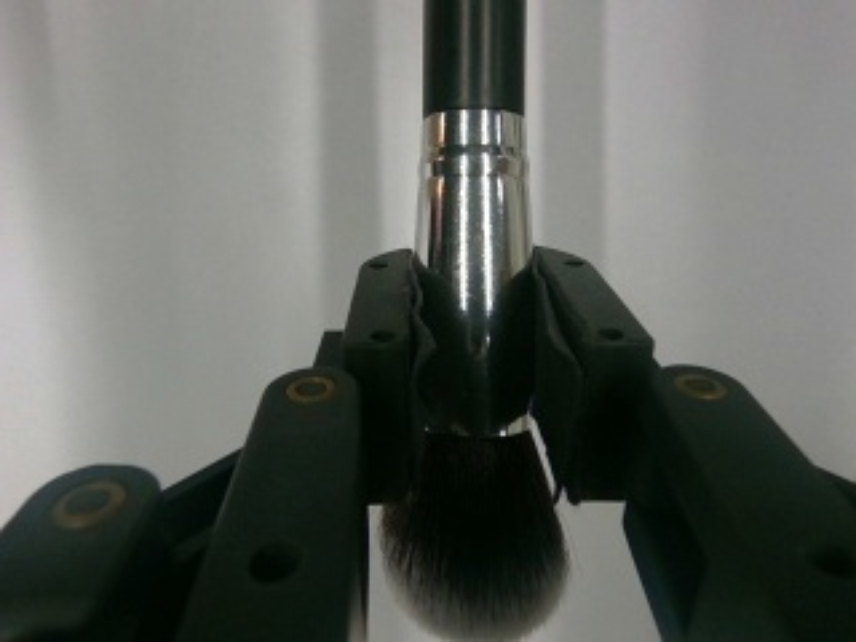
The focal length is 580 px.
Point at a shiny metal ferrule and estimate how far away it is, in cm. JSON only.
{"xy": [472, 244], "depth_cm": 8.6}
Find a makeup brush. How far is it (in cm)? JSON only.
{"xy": [472, 539], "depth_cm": 8.6}
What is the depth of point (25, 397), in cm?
18.1
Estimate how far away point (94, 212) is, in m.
0.17
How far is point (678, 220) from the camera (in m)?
0.18
